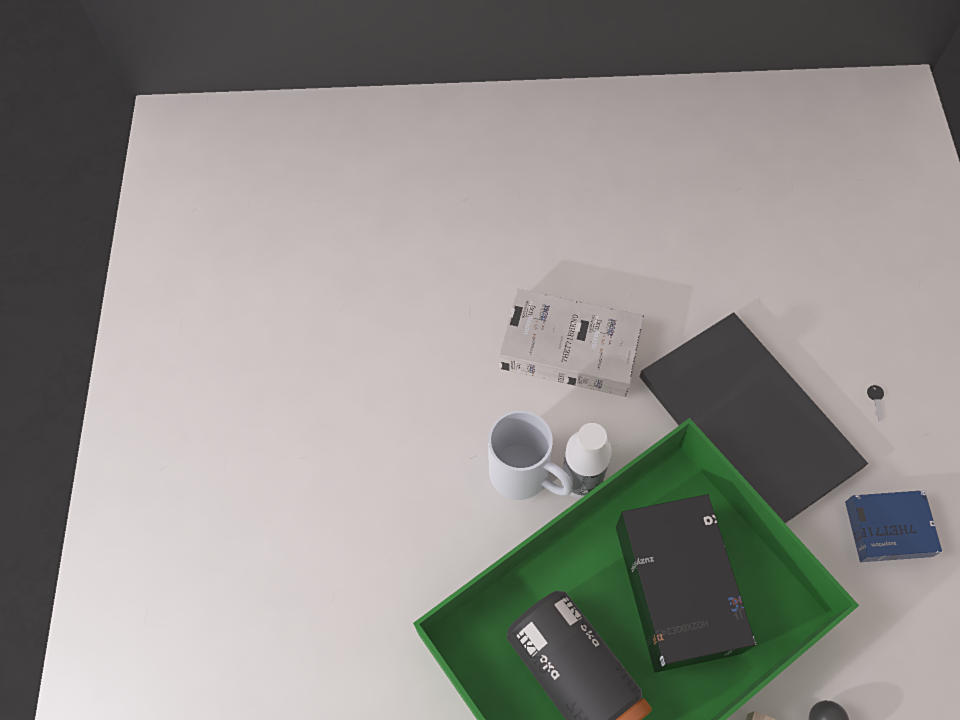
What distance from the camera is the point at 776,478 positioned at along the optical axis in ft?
3.537

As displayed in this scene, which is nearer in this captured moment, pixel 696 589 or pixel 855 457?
pixel 696 589

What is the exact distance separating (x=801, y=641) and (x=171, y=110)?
109.6 cm

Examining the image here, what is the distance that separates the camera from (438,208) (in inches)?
50.13

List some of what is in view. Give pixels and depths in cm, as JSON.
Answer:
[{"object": "box", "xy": [893, 526], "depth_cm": 104.4}]

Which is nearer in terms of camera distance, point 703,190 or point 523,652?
point 523,652

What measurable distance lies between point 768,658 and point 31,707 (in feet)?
4.641

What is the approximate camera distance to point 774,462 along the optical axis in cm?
108.6

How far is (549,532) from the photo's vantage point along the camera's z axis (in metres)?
1.026

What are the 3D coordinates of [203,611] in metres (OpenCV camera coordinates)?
(-0.310, 0.282, 1.045)

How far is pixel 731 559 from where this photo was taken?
105.6 centimetres

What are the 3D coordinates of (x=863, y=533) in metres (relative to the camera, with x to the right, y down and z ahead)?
(0.428, 0.194, 1.042)

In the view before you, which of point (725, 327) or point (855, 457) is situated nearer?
point (855, 457)

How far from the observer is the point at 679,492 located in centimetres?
109.1

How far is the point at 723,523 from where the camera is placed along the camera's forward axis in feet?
3.523

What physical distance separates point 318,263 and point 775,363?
599 millimetres

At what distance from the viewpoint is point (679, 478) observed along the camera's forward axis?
1098 mm

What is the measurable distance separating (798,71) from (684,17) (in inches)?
8.50
